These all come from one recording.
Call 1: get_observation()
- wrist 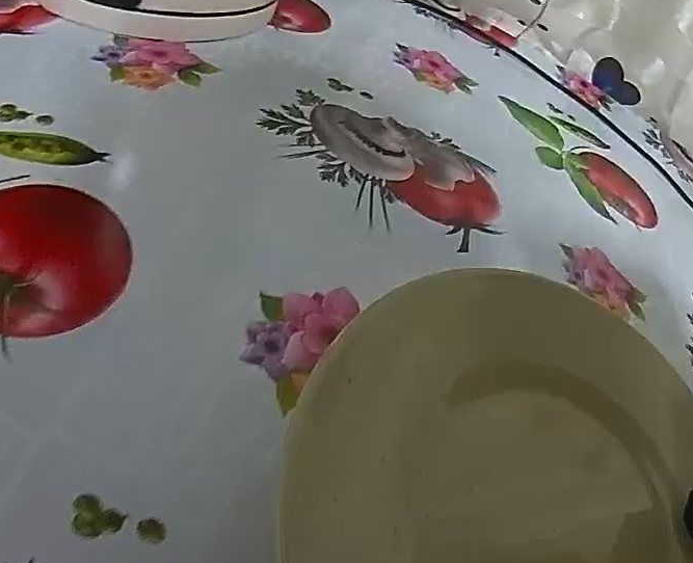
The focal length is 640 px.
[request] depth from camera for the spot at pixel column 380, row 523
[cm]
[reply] approximately 12.2 cm
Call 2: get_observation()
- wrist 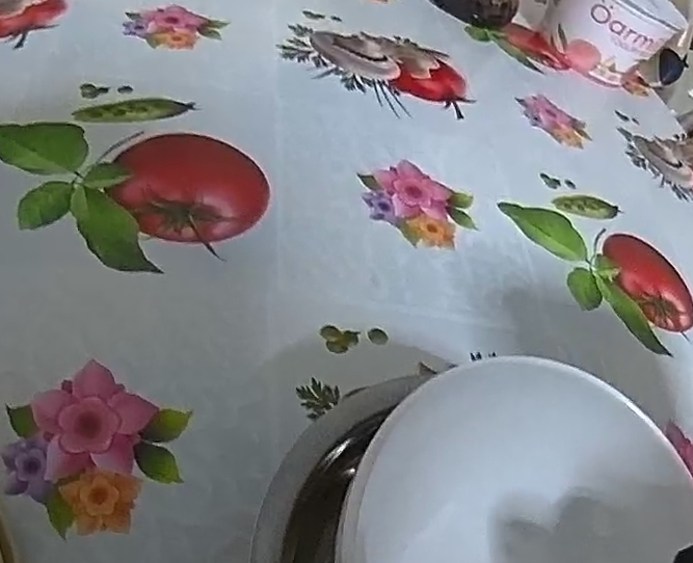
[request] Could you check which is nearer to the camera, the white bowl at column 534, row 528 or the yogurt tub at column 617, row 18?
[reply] the white bowl
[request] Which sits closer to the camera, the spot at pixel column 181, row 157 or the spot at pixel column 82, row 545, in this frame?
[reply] the spot at pixel column 82, row 545
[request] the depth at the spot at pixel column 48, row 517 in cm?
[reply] approximately 16.0 cm
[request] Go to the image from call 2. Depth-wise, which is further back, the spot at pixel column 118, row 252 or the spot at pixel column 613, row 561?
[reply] the spot at pixel column 118, row 252
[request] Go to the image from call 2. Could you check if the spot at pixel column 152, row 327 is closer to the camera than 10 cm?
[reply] no
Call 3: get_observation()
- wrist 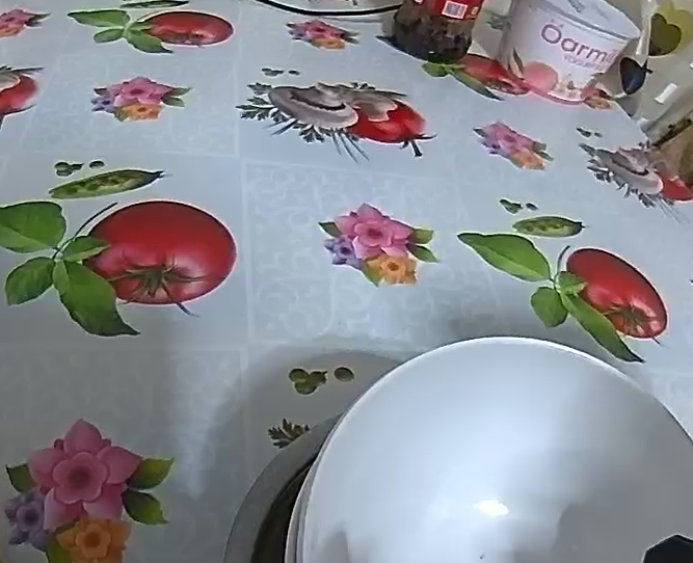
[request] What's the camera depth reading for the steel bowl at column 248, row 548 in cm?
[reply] approximately 16.2 cm
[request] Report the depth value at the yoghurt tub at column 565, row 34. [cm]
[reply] approximately 46.2 cm
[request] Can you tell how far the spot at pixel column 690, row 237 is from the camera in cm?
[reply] approximately 41.3 cm
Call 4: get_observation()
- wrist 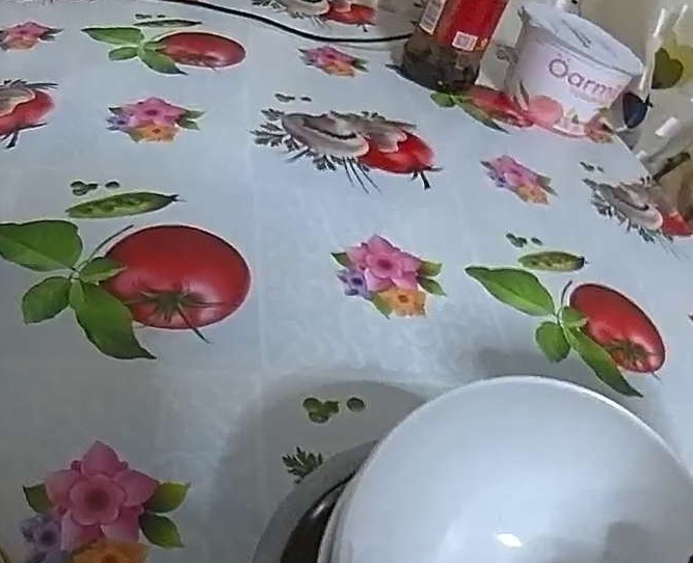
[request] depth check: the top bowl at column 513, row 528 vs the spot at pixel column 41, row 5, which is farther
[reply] the spot at pixel column 41, row 5
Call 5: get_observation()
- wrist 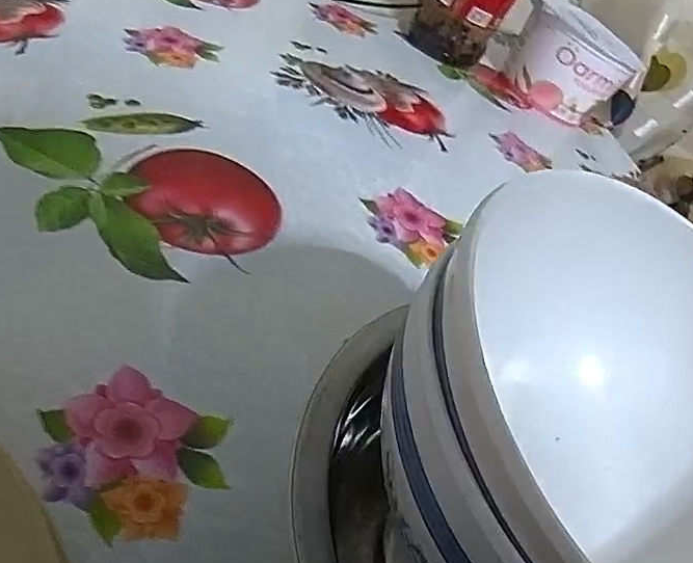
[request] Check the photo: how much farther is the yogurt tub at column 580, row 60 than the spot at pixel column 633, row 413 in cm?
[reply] approximately 33.7 cm
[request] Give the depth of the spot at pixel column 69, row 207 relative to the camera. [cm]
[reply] approximately 22.7 cm
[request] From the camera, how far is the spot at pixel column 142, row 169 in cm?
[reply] approximately 25.8 cm
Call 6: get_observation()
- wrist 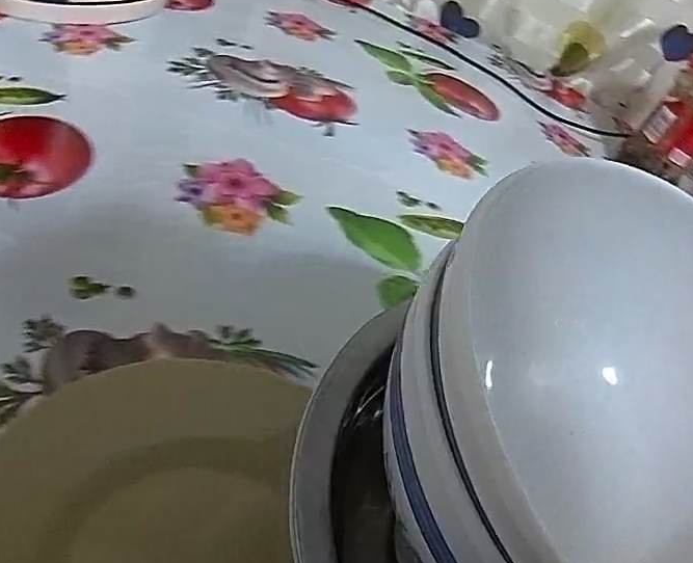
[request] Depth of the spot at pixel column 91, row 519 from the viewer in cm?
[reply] approximately 15.0 cm
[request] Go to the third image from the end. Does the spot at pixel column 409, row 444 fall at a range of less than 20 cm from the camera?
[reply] yes
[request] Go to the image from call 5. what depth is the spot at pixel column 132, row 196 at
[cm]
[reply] approximately 24.5 cm
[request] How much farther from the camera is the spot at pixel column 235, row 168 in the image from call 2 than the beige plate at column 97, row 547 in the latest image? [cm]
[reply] 12.7 cm
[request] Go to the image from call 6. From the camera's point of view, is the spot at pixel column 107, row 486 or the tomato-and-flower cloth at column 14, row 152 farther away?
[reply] the tomato-and-flower cloth at column 14, row 152
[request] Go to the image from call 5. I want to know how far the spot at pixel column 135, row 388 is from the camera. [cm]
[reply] approximately 18.8 cm
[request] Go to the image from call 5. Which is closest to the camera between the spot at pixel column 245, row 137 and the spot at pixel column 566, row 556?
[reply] the spot at pixel column 566, row 556
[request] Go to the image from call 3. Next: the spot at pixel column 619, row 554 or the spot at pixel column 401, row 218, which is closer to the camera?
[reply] the spot at pixel column 619, row 554
